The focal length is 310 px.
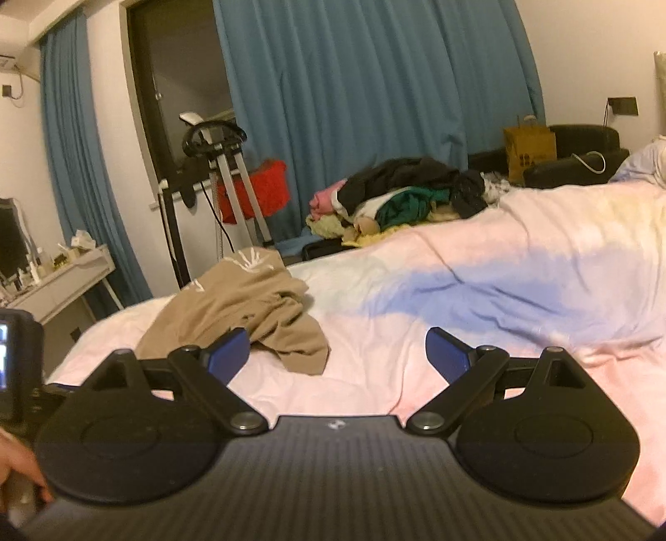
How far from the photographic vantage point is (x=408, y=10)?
1.192m

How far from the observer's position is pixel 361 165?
1492 mm

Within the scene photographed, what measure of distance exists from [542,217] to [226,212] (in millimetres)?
1051

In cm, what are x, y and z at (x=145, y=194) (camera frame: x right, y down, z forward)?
(-109.8, -38.1, 148.3)

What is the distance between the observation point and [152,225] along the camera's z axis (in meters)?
1.541

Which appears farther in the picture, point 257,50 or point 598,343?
point 257,50

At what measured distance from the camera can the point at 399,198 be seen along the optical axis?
1.113 m

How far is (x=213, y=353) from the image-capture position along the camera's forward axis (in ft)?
0.313

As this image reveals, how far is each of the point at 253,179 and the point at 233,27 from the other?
84.5 cm

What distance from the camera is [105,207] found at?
1.378 metres

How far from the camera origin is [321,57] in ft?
4.130

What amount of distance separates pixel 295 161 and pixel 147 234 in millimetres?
969

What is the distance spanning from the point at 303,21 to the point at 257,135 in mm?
641

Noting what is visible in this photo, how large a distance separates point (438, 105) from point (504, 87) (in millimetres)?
513

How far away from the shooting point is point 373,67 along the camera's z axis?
50.35 inches

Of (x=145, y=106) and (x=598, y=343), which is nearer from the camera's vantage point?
(x=598, y=343)

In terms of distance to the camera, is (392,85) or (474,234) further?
(392,85)

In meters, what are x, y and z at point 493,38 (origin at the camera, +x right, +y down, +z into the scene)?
(0.921, -1.322, 1.300)

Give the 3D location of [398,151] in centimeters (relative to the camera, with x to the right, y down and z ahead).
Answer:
(30.4, -55.3, 147.6)

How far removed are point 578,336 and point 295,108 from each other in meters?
1.443

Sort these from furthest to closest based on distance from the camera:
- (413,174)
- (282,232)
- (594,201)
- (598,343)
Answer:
(282,232)
(413,174)
(594,201)
(598,343)

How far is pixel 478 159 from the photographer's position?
150.2cm

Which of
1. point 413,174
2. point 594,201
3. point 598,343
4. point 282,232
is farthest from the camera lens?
point 282,232
